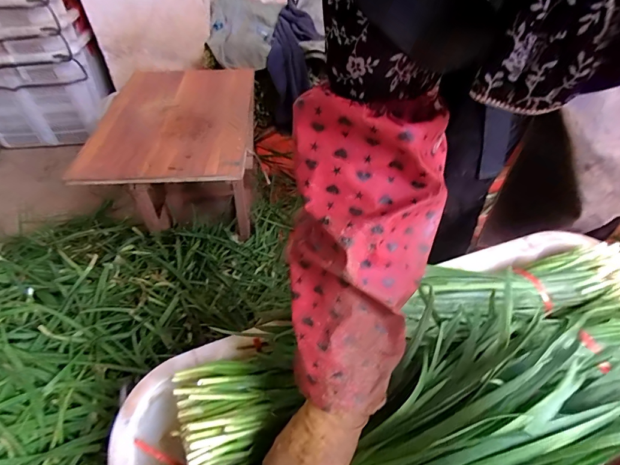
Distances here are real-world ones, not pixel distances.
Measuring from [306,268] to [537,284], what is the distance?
0.33 metres

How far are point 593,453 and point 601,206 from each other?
1.089ft

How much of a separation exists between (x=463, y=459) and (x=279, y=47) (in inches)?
44.64

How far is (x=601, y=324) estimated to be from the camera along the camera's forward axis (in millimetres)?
412

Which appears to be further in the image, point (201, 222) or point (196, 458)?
point (201, 222)

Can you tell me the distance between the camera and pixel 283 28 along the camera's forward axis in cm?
114.7

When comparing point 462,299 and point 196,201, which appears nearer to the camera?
point 462,299

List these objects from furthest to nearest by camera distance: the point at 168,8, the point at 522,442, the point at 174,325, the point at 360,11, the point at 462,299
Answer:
the point at 168,8 > the point at 174,325 > the point at 462,299 > the point at 522,442 > the point at 360,11

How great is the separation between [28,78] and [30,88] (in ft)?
0.12

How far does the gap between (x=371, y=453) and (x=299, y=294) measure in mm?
146

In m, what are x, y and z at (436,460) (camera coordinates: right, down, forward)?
(0.104, 0.189, 0.307)

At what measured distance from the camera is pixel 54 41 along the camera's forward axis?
1006mm

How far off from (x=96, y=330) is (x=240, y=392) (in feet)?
1.06

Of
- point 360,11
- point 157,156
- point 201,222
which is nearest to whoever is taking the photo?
point 360,11

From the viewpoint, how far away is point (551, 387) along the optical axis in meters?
0.33

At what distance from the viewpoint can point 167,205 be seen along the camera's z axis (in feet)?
3.45

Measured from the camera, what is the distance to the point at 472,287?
0.45 m

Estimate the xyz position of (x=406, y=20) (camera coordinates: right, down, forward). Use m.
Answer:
(0.055, -0.123, 0.214)

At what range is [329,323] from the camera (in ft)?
0.97

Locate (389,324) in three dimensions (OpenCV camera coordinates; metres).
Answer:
(0.063, 0.074, 0.296)

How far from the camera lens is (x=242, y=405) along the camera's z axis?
375 mm

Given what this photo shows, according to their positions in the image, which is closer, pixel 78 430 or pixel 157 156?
pixel 78 430

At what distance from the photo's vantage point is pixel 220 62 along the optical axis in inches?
43.43
